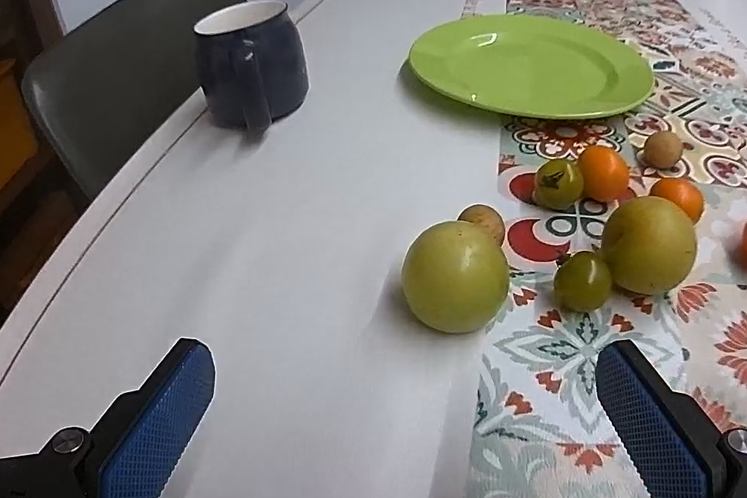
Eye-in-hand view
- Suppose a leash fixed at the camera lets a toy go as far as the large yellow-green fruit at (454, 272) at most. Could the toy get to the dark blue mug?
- No.
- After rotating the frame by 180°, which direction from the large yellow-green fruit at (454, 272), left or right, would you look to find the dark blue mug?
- Right.
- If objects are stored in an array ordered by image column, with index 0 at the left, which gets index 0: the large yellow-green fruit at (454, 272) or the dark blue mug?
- The dark blue mug.
